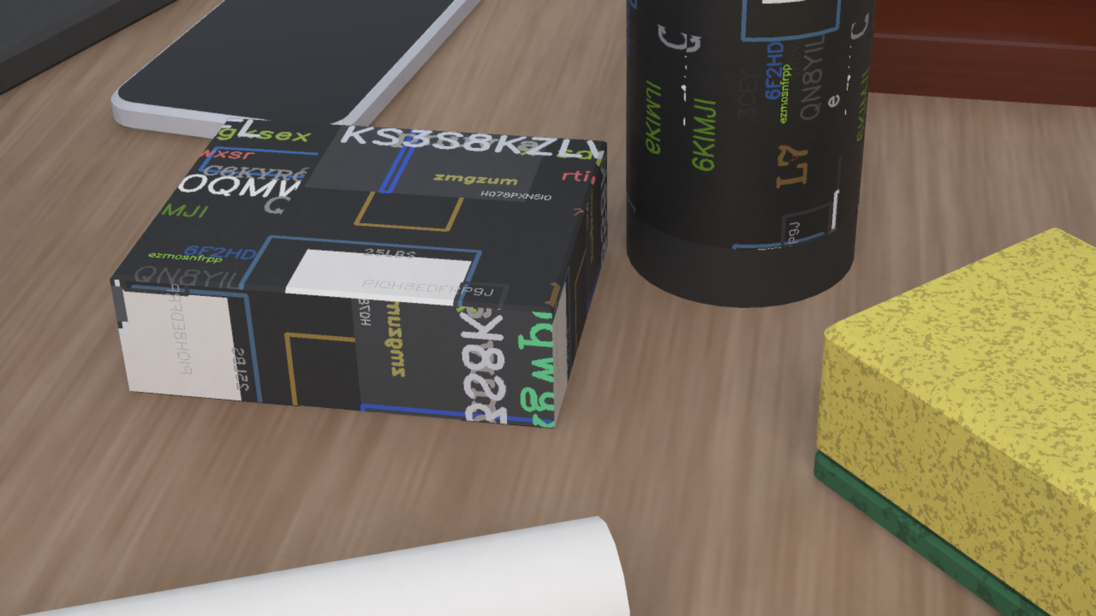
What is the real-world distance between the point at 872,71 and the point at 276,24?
0.557 feet

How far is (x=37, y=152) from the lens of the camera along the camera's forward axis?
460 millimetres

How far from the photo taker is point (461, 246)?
35.7 cm

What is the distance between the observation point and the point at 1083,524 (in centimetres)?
27.9

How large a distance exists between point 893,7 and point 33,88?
0.249 m

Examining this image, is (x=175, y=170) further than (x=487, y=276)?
Yes

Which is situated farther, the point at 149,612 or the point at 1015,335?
the point at 1015,335

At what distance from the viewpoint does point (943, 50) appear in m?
0.469

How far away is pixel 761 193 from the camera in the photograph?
1.226ft

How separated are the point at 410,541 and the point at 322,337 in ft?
0.161

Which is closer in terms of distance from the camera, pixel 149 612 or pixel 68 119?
pixel 149 612

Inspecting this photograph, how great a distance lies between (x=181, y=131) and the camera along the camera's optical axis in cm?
46.3

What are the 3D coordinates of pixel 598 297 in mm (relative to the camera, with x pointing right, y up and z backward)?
(11, 2, -394)

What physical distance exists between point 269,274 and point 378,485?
0.048m

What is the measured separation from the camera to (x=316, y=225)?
0.366 metres

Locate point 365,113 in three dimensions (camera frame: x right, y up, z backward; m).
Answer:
(-0.048, 0.051, -0.462)

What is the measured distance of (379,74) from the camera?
47.7cm

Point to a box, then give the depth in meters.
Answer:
[370,272], 0.350 meters
